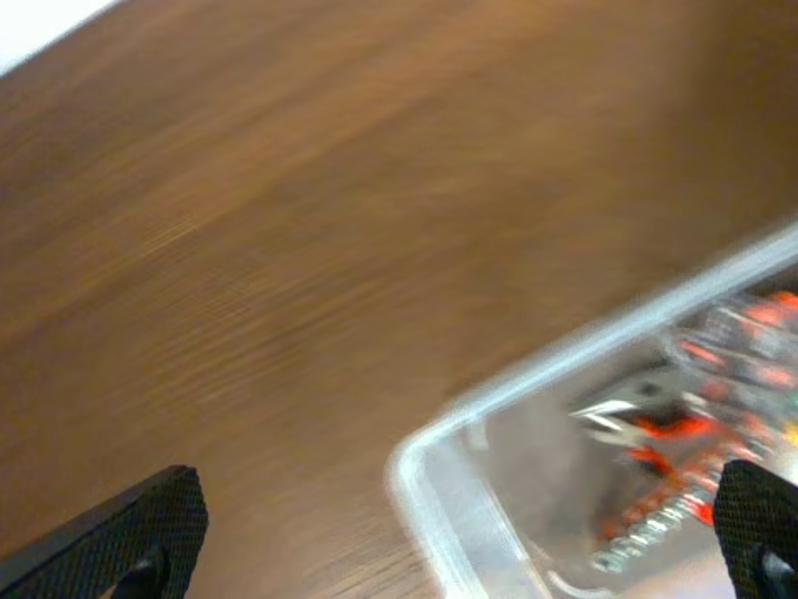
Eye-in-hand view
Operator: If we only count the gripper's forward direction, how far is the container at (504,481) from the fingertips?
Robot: 182 millimetres
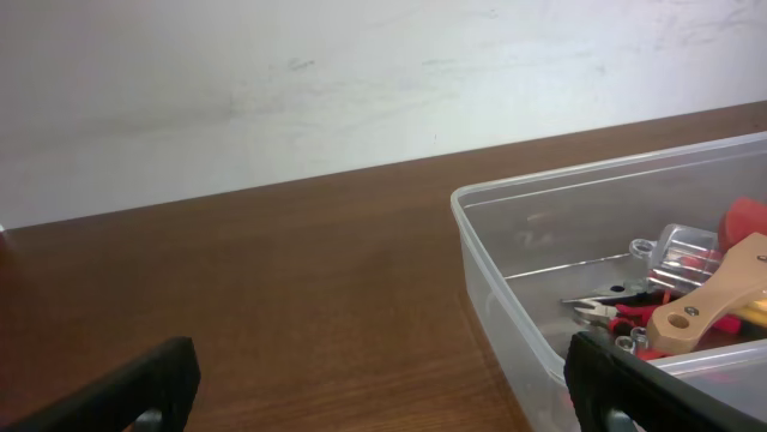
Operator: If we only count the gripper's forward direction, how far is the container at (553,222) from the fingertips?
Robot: 230 millimetres
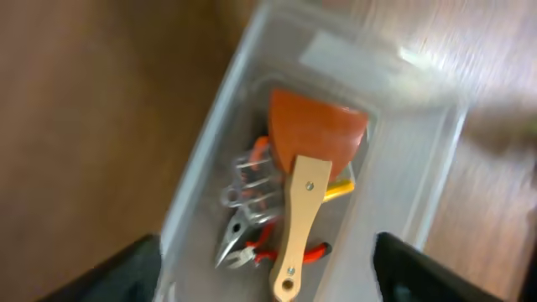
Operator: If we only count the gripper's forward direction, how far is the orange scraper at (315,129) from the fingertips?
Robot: 157 millimetres
